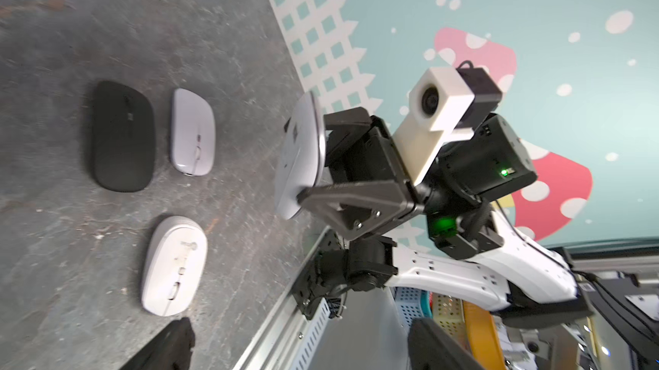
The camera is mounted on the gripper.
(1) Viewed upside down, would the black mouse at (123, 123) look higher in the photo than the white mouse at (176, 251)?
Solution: no
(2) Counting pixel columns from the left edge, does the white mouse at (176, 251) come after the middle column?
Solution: no
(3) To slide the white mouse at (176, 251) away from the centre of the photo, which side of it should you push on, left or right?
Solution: right
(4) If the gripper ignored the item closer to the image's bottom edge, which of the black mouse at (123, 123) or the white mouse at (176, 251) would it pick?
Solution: the black mouse
